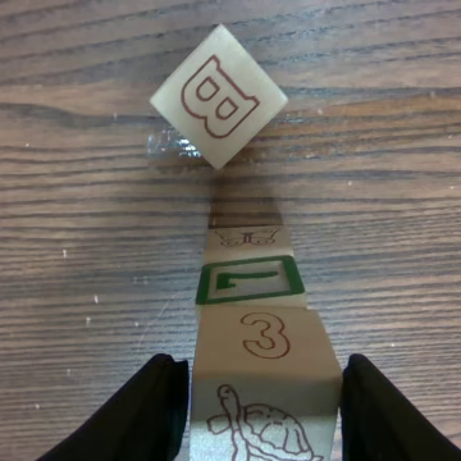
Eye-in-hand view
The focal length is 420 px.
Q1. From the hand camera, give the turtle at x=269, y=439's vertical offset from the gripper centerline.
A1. Down 0.003m.

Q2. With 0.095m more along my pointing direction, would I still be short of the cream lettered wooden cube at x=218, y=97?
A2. No.

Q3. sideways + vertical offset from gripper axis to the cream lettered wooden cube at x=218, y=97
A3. Left 0.008m, up 0.054m.

